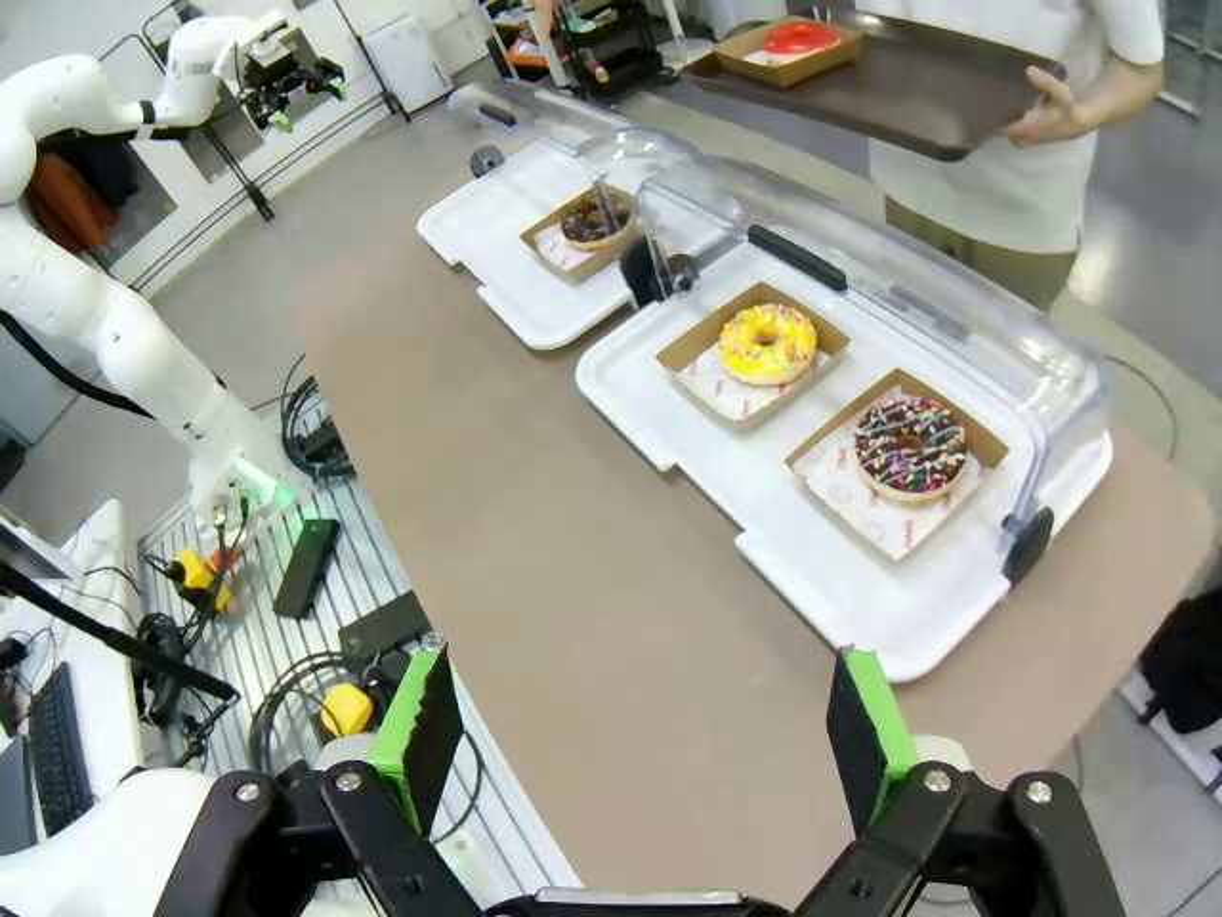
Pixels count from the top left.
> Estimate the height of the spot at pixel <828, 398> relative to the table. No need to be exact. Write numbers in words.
Two centimetres.
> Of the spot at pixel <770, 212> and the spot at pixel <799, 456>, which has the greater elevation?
The spot at pixel <770, 212>.
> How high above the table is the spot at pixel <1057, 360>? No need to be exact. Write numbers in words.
Eighteen centimetres.
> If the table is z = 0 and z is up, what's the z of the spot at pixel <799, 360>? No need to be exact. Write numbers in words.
Three centimetres.
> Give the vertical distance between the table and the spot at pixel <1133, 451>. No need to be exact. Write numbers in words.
Zero centimetres.
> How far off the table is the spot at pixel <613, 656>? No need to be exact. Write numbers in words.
Zero centimetres.
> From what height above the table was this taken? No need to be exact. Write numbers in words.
Fifty-one centimetres.
